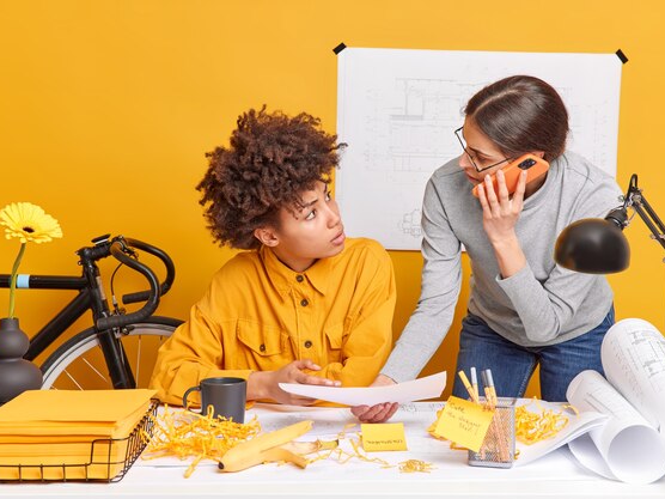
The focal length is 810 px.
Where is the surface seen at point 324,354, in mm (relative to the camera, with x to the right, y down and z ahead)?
(-18, 251, 1928)

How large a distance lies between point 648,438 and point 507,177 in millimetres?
735

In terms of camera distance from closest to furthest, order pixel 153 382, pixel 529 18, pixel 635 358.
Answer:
pixel 635 358
pixel 153 382
pixel 529 18

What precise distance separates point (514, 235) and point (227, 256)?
4.02 feet

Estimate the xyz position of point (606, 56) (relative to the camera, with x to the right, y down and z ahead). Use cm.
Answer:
(93, -65, 272)

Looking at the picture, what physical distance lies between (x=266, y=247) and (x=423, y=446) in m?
0.80

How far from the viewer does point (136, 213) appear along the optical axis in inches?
108

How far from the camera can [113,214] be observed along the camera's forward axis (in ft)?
9.04

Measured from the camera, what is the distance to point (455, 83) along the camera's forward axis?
2.72 m

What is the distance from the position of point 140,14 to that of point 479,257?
146cm

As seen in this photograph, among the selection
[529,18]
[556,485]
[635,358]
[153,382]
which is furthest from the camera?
[529,18]

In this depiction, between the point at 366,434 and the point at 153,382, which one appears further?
the point at 153,382

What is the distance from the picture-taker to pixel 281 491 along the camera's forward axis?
116 centimetres

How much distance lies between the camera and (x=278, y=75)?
8.85 feet

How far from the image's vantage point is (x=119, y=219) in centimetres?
276

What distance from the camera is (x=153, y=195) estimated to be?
9.02 ft

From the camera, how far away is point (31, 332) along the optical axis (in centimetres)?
279

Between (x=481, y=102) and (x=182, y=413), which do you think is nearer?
(x=182, y=413)

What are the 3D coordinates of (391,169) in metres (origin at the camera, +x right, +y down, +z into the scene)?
(0.20, -0.27, 2.75)

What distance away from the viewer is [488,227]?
5.88ft

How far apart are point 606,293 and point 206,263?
1.35m

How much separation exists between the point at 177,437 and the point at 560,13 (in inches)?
80.7
